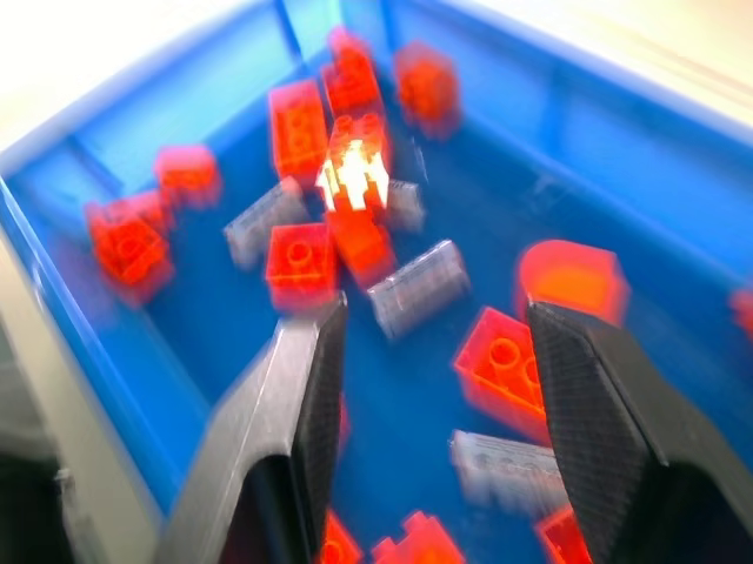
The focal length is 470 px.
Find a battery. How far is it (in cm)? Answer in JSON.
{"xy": [418, 288], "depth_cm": 19.7}
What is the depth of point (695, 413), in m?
0.062
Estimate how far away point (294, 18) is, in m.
0.265
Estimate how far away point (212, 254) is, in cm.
23.5
